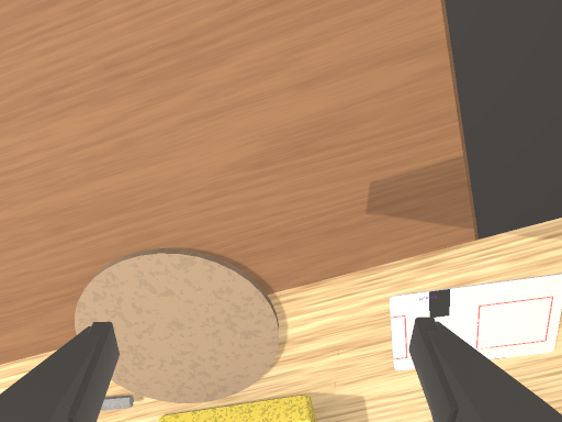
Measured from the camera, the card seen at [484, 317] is 9.2 inches away.
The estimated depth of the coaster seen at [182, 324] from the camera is 9.1 inches.
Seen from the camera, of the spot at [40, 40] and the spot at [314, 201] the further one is the spot at [314, 201].
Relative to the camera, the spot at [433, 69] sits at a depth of 6.8 inches.
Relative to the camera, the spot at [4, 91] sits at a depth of 6.9 inches.
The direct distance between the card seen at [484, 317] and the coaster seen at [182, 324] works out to 6.1 inches.
